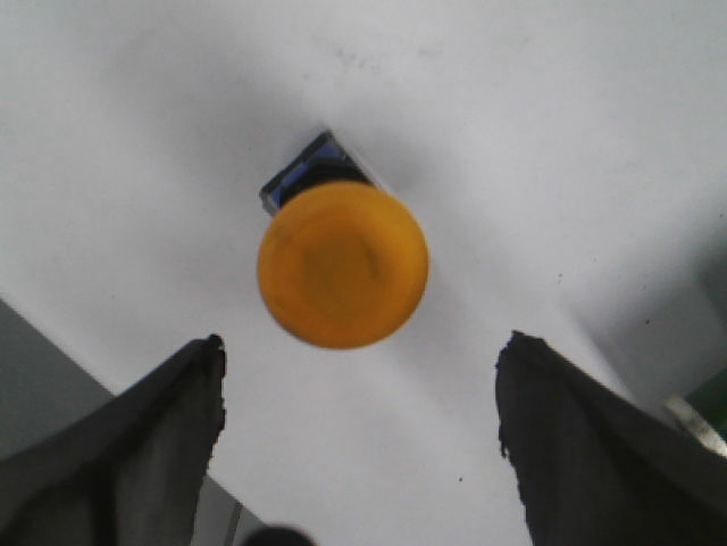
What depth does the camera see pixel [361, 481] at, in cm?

roughly 23.0 cm

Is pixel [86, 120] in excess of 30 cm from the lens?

no

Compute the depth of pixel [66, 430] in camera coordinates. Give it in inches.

roughly 3.2 in

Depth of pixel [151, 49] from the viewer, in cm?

roughly 17.1 cm

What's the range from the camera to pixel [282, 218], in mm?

roughly 120 mm

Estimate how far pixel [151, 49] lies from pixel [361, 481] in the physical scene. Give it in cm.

roughly 17.8 cm

